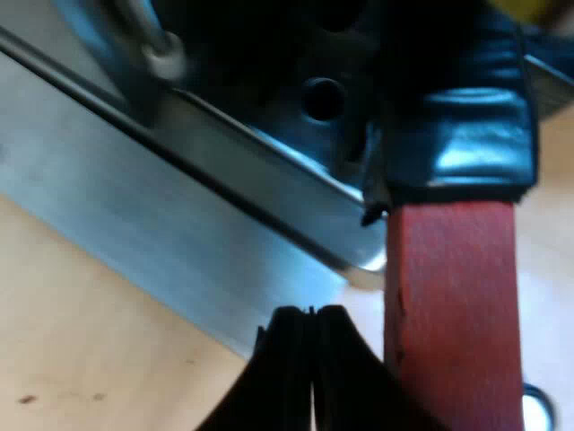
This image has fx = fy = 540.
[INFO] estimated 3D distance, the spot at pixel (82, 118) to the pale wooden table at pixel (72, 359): 119 millimeters
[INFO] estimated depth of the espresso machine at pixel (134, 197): 229 millimeters
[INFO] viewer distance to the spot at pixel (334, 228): 227 millimeters
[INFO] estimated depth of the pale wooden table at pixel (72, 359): 271 millimeters
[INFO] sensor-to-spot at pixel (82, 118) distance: 233 millimeters
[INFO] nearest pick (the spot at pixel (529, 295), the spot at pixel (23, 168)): The spot at pixel (23, 168)
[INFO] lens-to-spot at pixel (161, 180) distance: 230 millimeters
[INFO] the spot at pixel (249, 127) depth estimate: 230 millimeters
